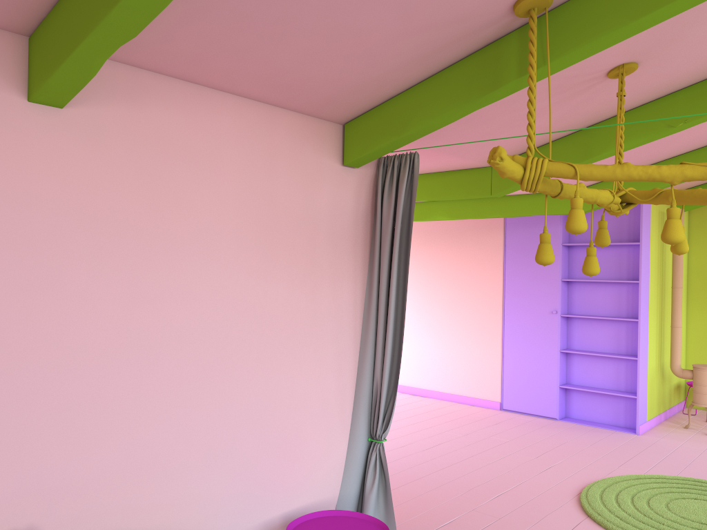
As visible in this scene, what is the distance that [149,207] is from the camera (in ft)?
10.1

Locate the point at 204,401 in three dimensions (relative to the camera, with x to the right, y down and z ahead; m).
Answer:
(-0.82, 0.71, 3.36)

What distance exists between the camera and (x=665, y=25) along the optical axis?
3.58 m

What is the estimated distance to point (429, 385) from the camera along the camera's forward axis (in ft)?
31.1

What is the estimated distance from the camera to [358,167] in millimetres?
4227

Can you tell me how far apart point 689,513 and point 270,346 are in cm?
370

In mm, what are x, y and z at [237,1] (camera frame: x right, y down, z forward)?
(-502, -1178, 2659)

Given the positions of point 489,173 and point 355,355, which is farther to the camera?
point 489,173

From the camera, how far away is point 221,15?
274 centimetres

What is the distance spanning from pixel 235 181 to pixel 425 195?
301cm

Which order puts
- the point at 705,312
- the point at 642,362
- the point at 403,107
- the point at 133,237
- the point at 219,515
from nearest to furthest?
the point at 133,237, the point at 219,515, the point at 403,107, the point at 642,362, the point at 705,312

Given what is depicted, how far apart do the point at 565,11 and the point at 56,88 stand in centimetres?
246

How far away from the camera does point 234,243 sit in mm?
3490

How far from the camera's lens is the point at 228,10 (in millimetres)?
2709

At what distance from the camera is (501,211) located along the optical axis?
7.81m

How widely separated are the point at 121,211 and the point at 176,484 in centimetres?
145

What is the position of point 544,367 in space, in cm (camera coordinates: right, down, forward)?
(256, 128, 823)

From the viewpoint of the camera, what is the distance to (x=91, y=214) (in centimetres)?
287

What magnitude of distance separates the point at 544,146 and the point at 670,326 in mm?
4507

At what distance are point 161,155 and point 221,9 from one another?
0.82 m

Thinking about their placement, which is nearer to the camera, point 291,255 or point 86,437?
point 86,437

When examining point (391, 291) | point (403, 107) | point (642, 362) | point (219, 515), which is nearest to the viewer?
point (219, 515)

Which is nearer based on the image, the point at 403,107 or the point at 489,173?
the point at 403,107
